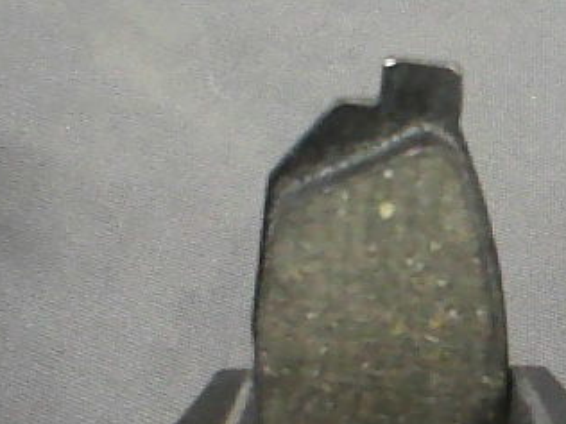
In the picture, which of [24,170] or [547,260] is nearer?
[547,260]

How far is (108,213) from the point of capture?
573 mm

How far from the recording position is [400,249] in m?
0.12

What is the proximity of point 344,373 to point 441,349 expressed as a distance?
0.01m

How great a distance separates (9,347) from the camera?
54.3 cm

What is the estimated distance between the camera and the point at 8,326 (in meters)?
0.55

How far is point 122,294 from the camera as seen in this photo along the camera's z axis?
54.3cm

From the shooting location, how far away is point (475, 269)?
0.12 m

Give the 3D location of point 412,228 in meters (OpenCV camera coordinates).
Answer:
(0.018, 0.002, 0.119)

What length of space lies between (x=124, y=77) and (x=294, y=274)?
1.710ft

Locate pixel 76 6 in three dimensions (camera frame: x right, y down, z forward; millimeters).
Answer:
(-148, -150, 666)

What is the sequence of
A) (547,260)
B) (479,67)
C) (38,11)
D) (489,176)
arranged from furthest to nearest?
(38,11)
(479,67)
(489,176)
(547,260)

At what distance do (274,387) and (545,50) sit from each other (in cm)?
48.6

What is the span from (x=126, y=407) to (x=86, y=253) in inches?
4.12

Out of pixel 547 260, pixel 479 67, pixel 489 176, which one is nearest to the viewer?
pixel 547 260

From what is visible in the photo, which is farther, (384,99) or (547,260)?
(547,260)

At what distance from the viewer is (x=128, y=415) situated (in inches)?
19.89

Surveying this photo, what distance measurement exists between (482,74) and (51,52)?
0.996ft

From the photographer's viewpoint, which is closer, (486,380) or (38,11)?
(486,380)

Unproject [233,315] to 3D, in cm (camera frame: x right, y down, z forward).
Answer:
(-2.8, 6.0, 52.0)

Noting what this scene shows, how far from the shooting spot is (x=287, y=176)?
0.410ft

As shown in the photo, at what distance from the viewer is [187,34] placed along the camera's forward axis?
24.81 inches
